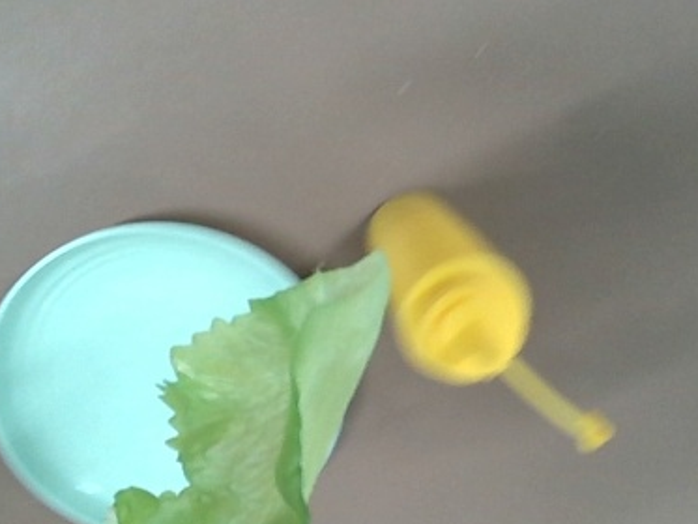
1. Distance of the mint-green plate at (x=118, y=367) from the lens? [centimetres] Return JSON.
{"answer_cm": 40.8}
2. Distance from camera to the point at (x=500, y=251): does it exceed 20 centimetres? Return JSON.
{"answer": true}
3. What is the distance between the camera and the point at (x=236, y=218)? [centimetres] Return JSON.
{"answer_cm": 39.5}
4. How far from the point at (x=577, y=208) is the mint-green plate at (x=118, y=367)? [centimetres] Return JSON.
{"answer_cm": 27.3}
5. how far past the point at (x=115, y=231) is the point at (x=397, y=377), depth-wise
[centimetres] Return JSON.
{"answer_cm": 6.4}
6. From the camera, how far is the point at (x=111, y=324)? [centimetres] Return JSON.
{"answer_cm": 40.0}
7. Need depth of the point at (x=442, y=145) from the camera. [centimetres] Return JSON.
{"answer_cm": 39.3}
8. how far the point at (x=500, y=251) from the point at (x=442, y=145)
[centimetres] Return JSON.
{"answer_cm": 6.9}
